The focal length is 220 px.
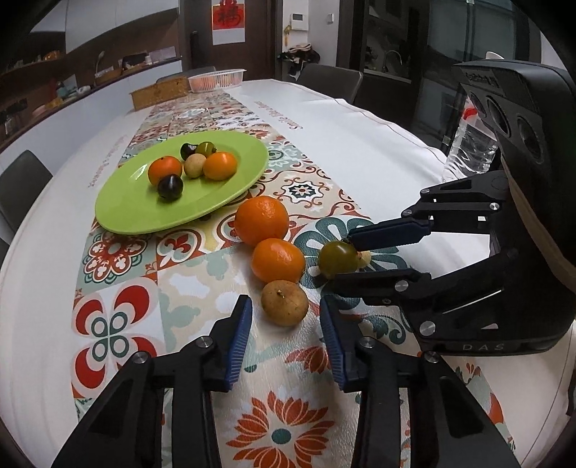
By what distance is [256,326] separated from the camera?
13.1 cm

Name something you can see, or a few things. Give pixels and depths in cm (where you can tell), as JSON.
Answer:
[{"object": "green plate", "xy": [144, 216], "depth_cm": 18.1}, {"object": "clear water bottle", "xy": [468, 151]}, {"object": "brown round fruit", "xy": [284, 304], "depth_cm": 11.6}, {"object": "pink basket", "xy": [218, 77], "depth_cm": 69.0}, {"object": "wicker box", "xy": [160, 94], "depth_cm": 67.1}]

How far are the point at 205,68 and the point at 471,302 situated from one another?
4.699 feet

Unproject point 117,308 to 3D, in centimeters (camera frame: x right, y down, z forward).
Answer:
(-13.1, 5.0, 13.0)

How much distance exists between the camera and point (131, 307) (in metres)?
0.132

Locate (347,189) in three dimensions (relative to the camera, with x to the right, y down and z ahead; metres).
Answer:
(0.067, -0.059, 0.228)

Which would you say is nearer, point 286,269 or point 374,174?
point 286,269

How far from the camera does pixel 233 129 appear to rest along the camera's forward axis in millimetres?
355

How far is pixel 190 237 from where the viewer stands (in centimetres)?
17.8

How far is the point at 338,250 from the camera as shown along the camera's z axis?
0.466 feet

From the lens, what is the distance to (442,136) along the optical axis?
0.976 metres

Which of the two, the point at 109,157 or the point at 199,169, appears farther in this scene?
the point at 109,157

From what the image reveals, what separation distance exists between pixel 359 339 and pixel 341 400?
0.175ft

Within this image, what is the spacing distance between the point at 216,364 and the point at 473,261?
238 mm

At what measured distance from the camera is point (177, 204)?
20.2 centimetres

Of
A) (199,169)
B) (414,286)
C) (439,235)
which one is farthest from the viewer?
(199,169)

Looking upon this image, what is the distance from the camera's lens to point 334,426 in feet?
0.292

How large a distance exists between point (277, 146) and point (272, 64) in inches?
89.11
